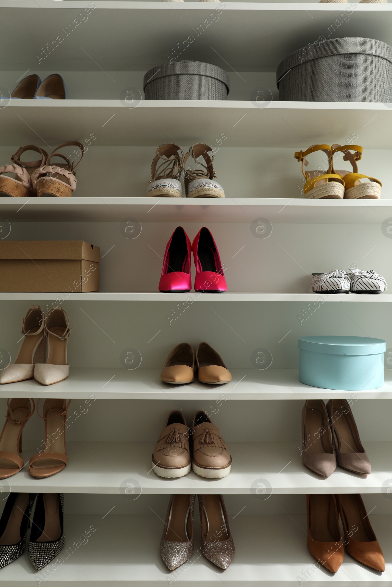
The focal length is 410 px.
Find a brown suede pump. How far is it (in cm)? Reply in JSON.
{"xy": [324, 530], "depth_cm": 98.6}
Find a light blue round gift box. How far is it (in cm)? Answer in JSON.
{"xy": [341, 362], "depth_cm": 94.5}
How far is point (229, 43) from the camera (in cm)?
102.4
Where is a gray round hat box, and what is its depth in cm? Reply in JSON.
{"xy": [186, 81], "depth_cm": 95.2}
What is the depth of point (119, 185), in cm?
113.3
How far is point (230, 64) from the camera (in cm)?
110.6
